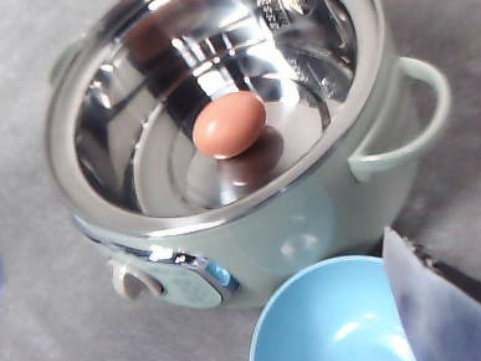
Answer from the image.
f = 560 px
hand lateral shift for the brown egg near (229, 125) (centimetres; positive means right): +2.2
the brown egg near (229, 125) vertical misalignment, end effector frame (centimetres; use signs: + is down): +5.5
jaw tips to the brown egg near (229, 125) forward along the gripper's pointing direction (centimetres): 25.2
